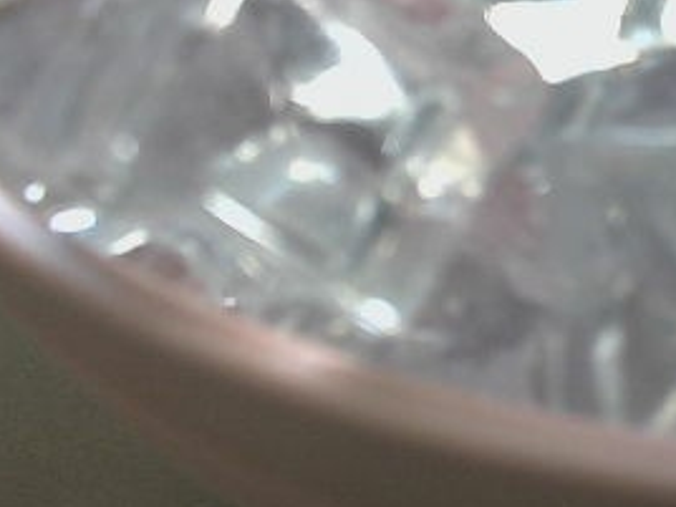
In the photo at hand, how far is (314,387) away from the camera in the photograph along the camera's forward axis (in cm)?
8.2

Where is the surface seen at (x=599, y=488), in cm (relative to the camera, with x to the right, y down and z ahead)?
(1.8, 1.6, 7.9)

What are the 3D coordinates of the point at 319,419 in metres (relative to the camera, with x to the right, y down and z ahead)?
(-0.001, 0.012, 0.085)

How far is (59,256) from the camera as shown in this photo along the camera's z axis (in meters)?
0.088

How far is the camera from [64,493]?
0.674ft

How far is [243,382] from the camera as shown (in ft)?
0.279

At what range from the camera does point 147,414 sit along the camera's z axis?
106 mm

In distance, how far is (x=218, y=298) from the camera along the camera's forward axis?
0.437ft

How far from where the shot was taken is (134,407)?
108 mm

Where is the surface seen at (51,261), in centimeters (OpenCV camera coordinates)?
(-2.0, 0.0, 8.9)

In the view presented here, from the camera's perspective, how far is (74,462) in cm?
20.7

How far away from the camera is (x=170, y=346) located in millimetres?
86

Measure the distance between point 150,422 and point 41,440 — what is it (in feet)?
0.353
